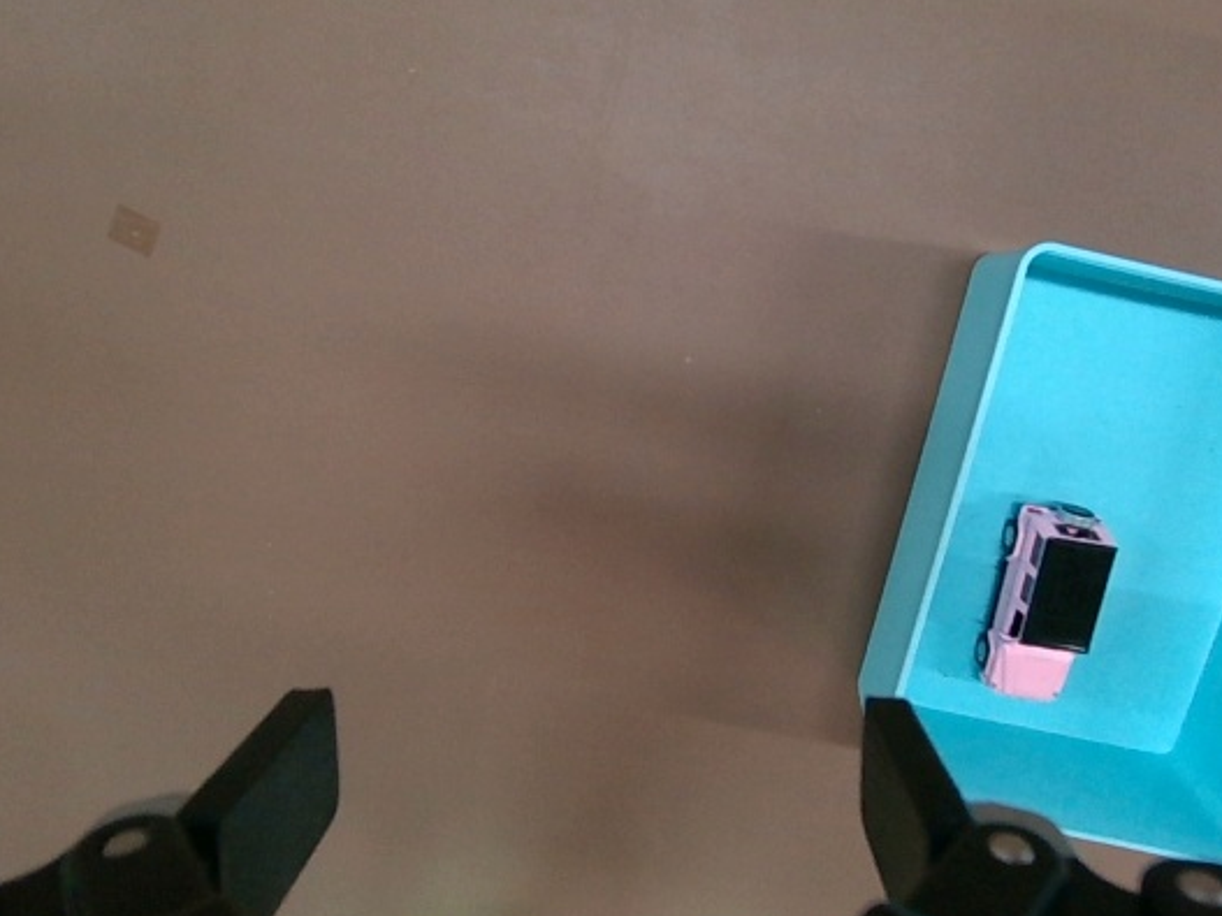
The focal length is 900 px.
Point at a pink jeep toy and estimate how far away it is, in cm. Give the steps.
Pixel: (1060, 546)
Opposite edges: (1022, 695), (1070, 504)
Span in the image = √((1070 - 1022)² + (695 - 504)²) = 197 px
Physical span ≈ 12.3 cm
Depth = focal length × physical span / span in the image = 900 × 12.3 / 197 = 56.2 cm
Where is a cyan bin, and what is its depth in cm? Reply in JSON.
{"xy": [1220, 418], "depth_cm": 55.2}
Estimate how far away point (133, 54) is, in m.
0.53
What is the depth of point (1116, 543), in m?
0.53
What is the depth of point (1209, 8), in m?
0.51
